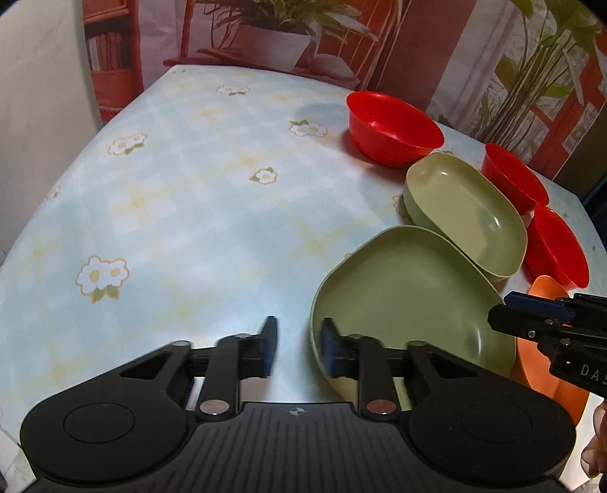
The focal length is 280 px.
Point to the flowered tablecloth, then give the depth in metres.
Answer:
[189, 189], 0.217 metres

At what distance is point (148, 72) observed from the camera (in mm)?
468

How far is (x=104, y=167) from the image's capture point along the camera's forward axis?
218mm

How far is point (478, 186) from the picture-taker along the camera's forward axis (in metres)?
0.268

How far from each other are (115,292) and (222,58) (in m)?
0.499

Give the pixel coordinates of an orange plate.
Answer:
[546, 291]

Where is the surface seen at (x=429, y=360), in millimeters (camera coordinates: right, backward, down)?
(43, -82, 35)

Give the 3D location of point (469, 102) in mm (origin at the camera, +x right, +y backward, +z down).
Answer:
(321, -410, -288)

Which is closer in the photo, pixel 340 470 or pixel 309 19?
pixel 340 470

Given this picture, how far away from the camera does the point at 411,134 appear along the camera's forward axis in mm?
291

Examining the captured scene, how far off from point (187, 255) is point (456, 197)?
0.868 ft

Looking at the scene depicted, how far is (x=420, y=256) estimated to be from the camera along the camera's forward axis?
201 mm

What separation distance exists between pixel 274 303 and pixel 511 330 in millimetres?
149

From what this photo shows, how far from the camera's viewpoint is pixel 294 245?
0.204m

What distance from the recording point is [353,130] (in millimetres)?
259

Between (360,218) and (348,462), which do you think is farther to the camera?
(360,218)

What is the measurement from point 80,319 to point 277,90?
1.143ft

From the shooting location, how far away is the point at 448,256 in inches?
7.56
